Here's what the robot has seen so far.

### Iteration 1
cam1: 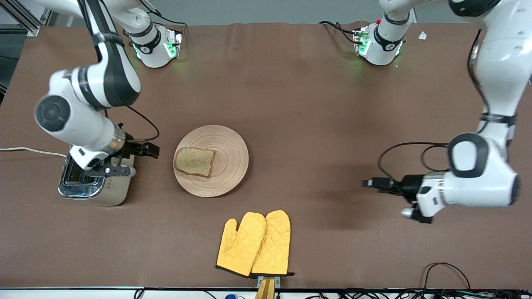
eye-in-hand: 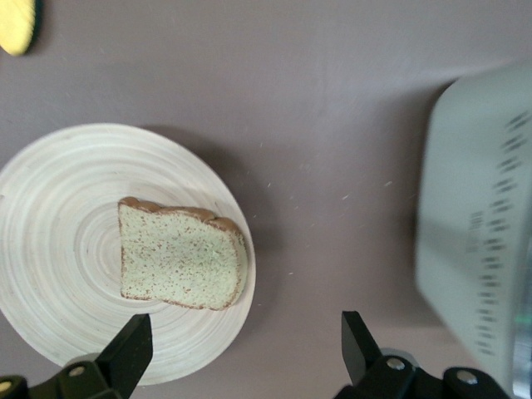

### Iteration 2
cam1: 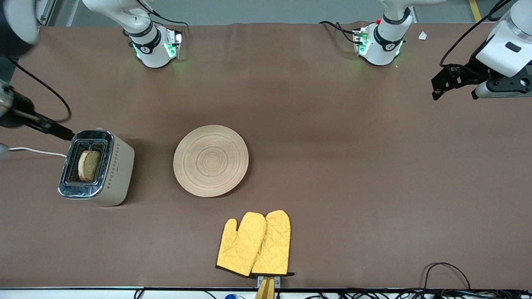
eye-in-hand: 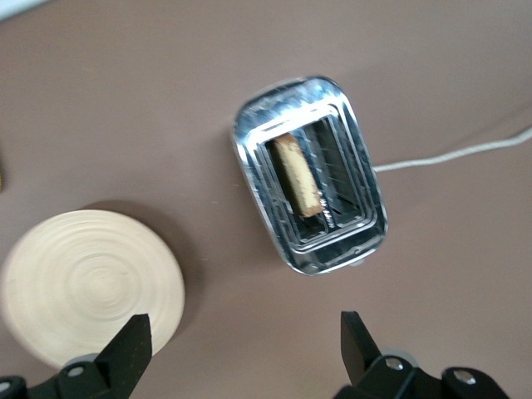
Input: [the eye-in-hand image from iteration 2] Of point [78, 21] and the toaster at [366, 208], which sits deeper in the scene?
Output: point [78, 21]
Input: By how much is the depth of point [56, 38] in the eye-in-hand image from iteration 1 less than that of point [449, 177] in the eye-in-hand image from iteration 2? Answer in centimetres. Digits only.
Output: 27.4
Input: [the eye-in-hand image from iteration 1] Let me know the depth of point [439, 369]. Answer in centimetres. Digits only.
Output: 39.8
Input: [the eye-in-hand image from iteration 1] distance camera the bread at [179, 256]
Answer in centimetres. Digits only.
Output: 35.6
